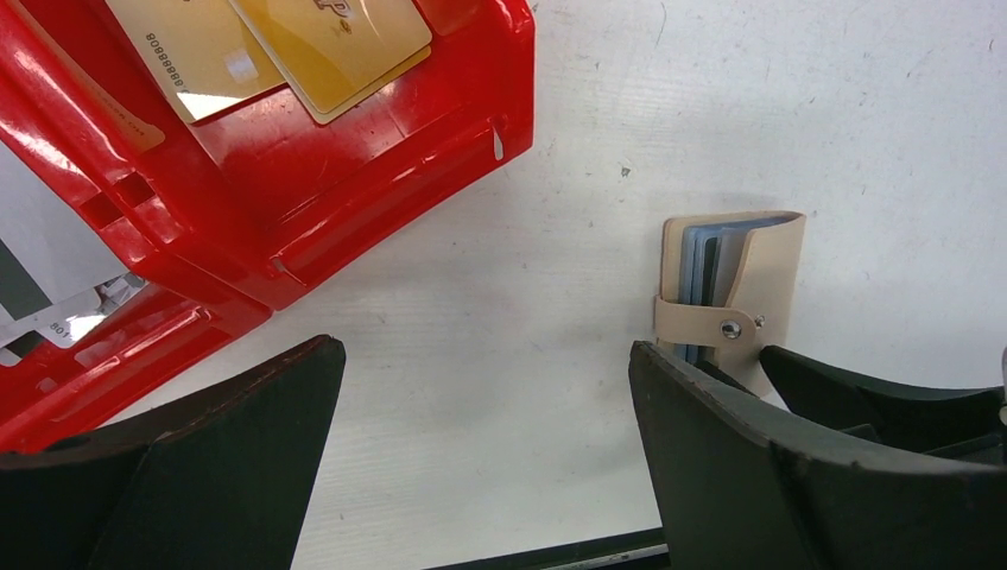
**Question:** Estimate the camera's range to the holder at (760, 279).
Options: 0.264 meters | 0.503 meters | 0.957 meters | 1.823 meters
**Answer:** 0.264 meters

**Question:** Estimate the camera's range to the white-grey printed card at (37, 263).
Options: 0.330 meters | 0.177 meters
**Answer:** 0.177 meters

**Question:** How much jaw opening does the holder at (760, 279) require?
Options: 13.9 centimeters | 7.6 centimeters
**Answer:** 7.6 centimeters

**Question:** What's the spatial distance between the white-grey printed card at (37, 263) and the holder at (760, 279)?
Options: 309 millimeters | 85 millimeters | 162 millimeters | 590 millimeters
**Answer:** 309 millimeters

